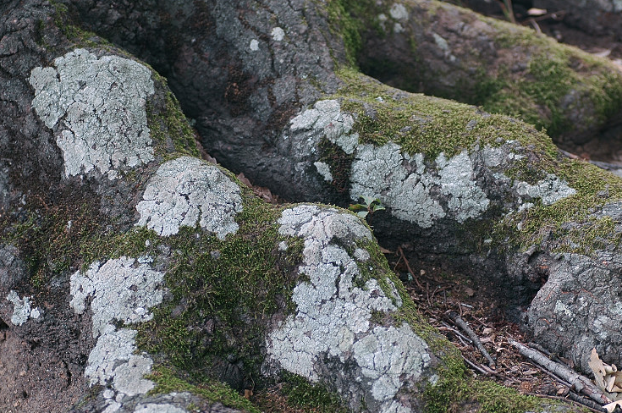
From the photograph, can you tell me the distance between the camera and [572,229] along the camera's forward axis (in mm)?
3230

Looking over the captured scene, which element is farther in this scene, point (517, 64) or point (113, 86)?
point (517, 64)

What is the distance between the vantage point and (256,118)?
4160 millimetres

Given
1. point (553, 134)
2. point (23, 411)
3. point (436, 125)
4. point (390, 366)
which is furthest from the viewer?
point (553, 134)

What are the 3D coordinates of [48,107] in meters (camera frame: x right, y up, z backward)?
(-1.56, 0.59, -3.51)

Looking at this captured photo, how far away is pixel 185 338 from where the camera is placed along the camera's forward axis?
2.87 meters

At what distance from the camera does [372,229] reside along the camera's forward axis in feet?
12.2

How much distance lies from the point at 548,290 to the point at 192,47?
2.95 m

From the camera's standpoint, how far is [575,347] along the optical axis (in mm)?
3043

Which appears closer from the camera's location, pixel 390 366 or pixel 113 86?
pixel 390 366

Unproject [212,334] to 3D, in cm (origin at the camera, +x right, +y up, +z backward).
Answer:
(-49, -64, -294)

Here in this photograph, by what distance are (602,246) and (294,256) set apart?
1649 millimetres

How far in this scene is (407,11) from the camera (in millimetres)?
5032

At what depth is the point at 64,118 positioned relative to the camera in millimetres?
3471

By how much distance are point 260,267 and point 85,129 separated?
1.36 meters

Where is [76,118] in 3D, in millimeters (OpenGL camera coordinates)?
(-1374, 518, -3459)

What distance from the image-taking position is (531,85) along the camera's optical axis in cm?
505

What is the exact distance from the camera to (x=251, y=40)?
168 inches

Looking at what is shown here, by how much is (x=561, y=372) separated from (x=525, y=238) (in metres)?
0.77

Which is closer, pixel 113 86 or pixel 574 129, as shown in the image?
pixel 113 86

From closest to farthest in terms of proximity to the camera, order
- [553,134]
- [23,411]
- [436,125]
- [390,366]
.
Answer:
[390,366], [23,411], [436,125], [553,134]

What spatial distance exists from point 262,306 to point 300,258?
12.4 inches

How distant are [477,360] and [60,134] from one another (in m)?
2.68
